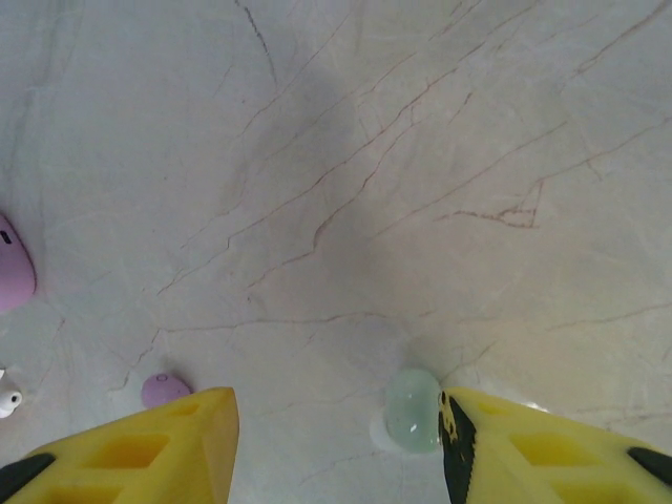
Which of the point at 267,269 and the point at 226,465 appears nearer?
the point at 226,465

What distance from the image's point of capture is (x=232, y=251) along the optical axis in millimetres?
139

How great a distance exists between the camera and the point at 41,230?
20.7 cm

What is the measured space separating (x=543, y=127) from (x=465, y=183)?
0.02 metres

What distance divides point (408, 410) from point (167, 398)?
10.0cm

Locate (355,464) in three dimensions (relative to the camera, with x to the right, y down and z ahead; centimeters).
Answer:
(0.8, 6.8, 13.2)

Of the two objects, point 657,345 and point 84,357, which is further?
point 84,357

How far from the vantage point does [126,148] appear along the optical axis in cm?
15.6

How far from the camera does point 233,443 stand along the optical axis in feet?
0.30

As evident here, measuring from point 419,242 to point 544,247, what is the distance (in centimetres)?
2.8

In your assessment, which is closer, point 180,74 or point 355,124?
point 355,124

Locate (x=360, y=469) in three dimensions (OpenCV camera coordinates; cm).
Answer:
(0.9, 6.9, 13.1)

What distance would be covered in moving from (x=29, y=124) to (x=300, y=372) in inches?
6.77

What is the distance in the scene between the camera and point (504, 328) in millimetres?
97

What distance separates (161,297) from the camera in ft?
0.55

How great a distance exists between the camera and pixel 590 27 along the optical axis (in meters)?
0.08

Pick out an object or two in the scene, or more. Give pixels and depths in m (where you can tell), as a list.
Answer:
- lilac earbud (164, 390): 0.163 m
- white earbud (8, 399)

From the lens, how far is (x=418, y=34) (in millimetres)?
93
